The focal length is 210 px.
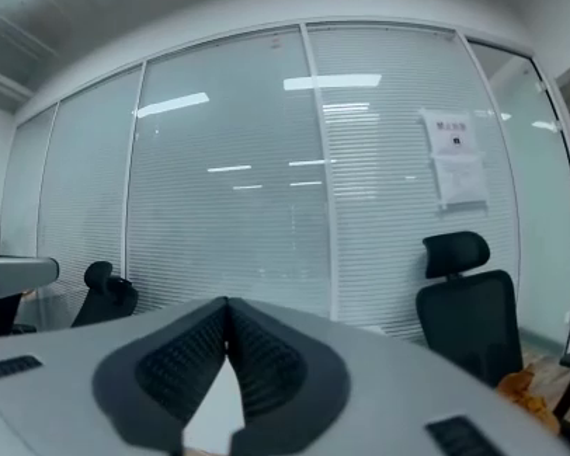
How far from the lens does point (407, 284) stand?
93.6cm

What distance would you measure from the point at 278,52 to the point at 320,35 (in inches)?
11.31

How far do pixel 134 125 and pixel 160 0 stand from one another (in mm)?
1346

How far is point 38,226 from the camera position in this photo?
981 mm

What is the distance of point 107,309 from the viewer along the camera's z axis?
77.5 centimetres

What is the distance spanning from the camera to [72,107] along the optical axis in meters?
0.981

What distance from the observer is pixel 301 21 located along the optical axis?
36.78 inches

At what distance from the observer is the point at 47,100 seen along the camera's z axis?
38.69 inches

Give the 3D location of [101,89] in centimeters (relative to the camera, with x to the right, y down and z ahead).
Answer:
(-133.1, -102.5, 97.4)

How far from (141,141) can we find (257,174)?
742mm

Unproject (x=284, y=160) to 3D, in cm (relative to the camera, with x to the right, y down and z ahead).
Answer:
(0.4, -30.7, 94.8)

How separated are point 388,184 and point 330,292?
0.536 m

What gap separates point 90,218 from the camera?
965 millimetres

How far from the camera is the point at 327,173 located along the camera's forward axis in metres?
0.943
